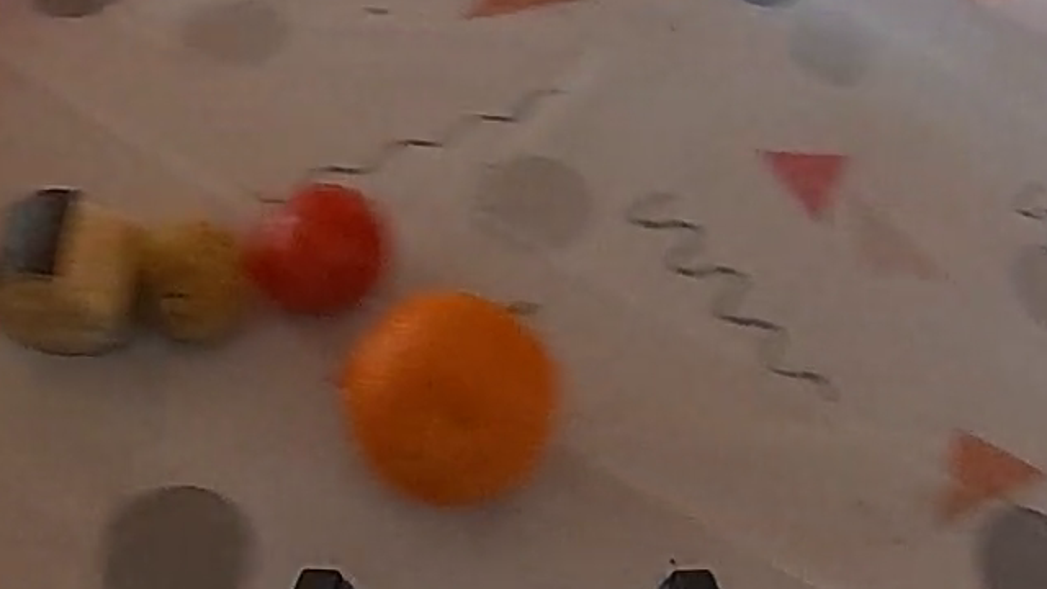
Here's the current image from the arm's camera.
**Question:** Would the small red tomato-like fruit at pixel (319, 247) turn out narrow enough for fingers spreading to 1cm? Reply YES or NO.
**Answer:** NO

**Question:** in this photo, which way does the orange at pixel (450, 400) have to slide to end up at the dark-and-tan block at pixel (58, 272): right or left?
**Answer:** Left

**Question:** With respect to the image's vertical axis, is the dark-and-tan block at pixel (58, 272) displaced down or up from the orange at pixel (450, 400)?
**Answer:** Up

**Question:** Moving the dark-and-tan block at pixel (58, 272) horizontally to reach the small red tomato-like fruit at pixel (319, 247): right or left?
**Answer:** Right

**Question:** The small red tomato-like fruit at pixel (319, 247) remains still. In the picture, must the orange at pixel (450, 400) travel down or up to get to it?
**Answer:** Up

